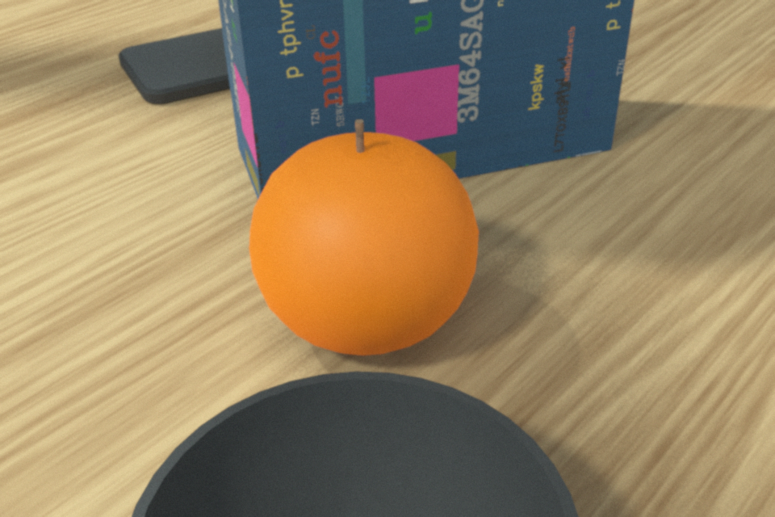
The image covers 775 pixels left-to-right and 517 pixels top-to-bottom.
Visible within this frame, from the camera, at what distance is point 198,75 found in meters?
0.458

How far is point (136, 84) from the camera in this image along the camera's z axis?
459 mm

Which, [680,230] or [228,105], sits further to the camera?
[228,105]

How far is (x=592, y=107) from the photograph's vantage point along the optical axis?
15.13 inches

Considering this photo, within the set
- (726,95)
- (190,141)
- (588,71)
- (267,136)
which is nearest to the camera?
(267,136)

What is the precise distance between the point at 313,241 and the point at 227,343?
0.068 meters

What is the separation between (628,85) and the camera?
45.8 centimetres

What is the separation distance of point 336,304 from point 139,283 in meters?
0.108

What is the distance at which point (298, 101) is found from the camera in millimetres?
338

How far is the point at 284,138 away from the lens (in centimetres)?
34.5

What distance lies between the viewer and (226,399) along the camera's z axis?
0.912 feet

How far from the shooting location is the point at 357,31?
0.329 metres

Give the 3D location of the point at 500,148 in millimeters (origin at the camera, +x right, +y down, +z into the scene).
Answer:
(50, -49, 381)

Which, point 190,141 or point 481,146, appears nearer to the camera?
point 481,146

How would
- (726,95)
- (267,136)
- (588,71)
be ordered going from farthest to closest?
(726,95), (588,71), (267,136)

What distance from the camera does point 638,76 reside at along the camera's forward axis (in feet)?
1.532

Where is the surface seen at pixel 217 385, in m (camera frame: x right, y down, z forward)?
(-0.056, 0.042, 0.283)

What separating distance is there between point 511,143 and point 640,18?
20.8 centimetres

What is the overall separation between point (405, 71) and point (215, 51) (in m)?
0.178

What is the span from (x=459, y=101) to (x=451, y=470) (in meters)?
0.179

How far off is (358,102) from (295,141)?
0.098 feet

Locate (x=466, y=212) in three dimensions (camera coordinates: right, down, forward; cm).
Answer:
(2.5, -1.4, 27.0)
